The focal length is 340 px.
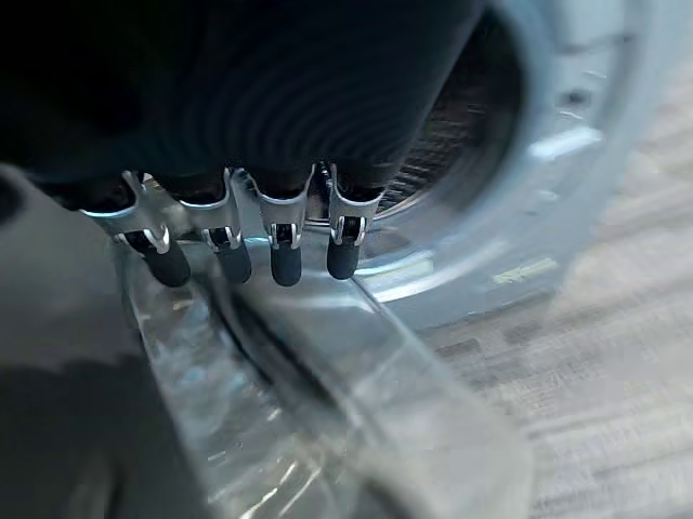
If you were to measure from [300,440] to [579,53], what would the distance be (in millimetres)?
324

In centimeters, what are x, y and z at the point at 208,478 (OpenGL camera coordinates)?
(-5.8, -9.5, -16.2)

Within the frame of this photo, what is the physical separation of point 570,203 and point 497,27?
8.23 inches

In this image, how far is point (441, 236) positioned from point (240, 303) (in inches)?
12.75

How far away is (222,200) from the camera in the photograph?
0.111 meters

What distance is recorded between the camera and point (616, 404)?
0.484m

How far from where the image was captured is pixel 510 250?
438mm

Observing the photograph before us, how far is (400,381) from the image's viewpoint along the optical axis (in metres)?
0.190

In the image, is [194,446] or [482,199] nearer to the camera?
[194,446]

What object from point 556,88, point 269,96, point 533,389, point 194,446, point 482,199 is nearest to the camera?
point 269,96

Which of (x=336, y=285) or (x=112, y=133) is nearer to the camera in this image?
(x=112, y=133)

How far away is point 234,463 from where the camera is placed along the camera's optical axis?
0.543ft

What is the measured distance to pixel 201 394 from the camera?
0.167 m

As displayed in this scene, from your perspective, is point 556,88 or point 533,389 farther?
point 533,389

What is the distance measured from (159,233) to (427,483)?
0.582 feet

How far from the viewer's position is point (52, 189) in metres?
0.077

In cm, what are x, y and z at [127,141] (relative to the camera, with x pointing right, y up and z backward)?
(-3.8, 2.5, -6.3)

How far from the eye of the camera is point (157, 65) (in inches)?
1.87

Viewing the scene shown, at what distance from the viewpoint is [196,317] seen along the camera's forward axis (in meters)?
0.167

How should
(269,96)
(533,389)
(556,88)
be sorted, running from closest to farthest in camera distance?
(269,96)
(556,88)
(533,389)

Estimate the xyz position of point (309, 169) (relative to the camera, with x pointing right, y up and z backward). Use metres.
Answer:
(-0.006, 0.029, -0.093)

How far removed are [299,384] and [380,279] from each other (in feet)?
1.073

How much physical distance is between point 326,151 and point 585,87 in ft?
1.013
